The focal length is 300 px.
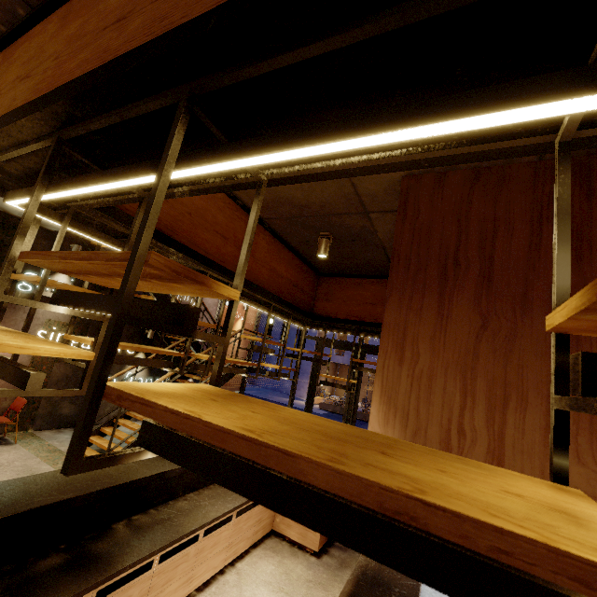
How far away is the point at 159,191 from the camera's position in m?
0.93

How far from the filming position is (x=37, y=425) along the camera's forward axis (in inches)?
279

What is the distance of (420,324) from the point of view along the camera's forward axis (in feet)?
7.78

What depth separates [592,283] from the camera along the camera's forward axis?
1.75 feet

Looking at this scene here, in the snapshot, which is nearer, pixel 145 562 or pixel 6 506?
pixel 6 506

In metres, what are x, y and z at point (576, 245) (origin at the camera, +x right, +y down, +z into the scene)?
(1.92, -0.36, 2.06)

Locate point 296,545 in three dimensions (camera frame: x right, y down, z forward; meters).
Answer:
(-0.04, 3.84, 4.65)

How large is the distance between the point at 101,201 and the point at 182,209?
39.3 inches

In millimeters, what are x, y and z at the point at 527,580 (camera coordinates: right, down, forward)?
(390, 481, 509)

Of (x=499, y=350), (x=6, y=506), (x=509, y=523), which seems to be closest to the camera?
(x=509, y=523)

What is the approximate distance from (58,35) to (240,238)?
2448mm

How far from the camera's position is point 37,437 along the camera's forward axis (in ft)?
22.2

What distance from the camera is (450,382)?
2.18 m

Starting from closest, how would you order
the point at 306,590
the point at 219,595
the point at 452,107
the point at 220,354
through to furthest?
the point at 452,107 < the point at 220,354 < the point at 219,595 < the point at 306,590

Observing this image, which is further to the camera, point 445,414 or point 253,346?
point 253,346

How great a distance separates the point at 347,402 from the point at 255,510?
4990 millimetres

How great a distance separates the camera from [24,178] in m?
2.02

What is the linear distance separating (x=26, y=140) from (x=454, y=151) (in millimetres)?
2053

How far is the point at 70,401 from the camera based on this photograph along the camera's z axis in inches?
302

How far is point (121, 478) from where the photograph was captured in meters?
3.18

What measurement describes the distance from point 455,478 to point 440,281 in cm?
204

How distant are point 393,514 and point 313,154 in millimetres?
1014

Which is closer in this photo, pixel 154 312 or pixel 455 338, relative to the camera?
pixel 154 312
